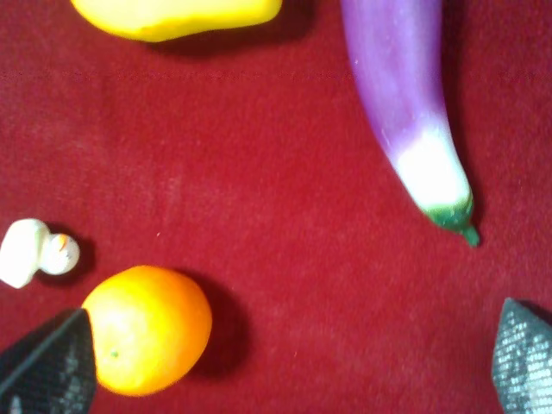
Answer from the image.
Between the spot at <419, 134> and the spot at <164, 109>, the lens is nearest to the spot at <419, 134>.
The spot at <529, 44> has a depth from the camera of 0.29 metres.
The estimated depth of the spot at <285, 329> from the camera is 0.35 metres.
